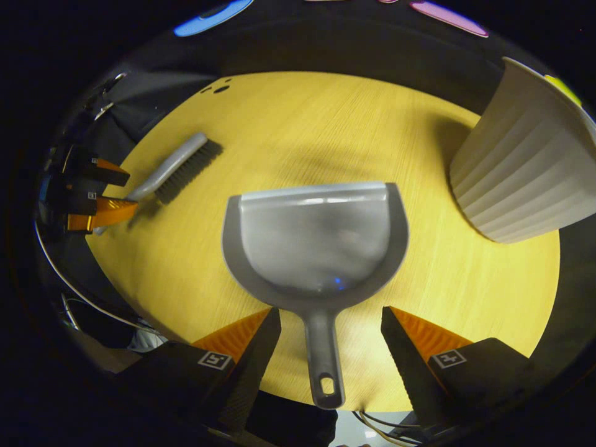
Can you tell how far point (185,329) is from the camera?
22.3 cm

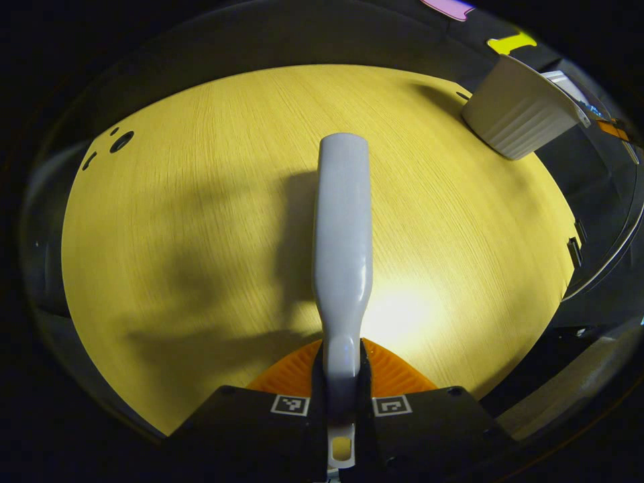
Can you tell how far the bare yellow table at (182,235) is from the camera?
17.3 cm

